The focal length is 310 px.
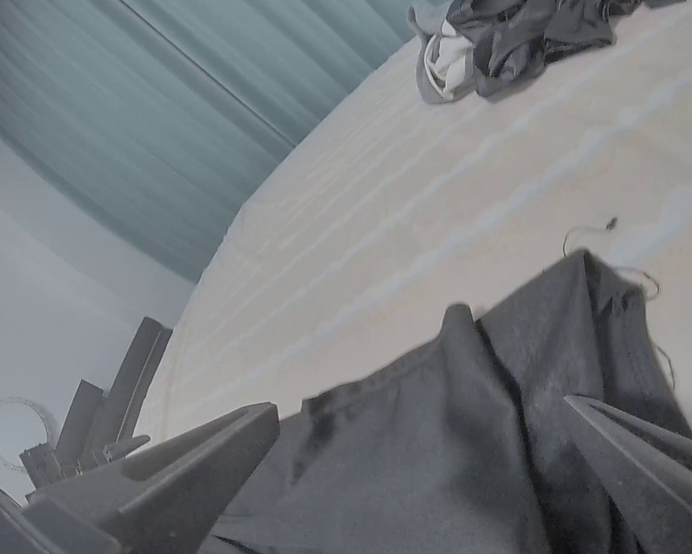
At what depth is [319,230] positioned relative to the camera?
41.9 centimetres

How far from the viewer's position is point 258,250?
25.33 inches

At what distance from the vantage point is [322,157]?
27.64 inches

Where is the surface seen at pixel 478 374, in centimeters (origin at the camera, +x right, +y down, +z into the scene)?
(5.9, 4.6, 12.9)

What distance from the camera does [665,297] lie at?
8.1cm

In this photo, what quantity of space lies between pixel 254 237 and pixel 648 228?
77.2 centimetres

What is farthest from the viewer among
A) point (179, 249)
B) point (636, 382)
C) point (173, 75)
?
point (179, 249)

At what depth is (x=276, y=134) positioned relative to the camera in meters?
1.623

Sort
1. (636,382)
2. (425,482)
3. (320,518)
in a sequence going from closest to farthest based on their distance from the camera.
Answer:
(636,382) → (425,482) → (320,518)

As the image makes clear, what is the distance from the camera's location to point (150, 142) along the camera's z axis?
5.628 ft

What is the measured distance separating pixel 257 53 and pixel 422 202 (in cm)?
157.1

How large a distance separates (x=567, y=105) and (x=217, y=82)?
1.780m

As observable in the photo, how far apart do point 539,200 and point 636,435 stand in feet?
0.478

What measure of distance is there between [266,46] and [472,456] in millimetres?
1737

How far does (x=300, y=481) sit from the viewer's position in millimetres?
186

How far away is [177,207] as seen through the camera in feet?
6.795

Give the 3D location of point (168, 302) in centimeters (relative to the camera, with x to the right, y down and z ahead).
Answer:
(-146.5, 21.8, 244.7)

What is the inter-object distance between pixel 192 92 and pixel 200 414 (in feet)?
5.634

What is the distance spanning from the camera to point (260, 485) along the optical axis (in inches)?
8.66

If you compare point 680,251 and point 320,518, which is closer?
point 680,251

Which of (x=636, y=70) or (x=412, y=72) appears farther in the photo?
(x=412, y=72)

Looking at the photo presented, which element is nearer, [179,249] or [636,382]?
[636,382]

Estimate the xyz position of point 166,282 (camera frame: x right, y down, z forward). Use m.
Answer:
(-1.510, 0.066, 2.483)
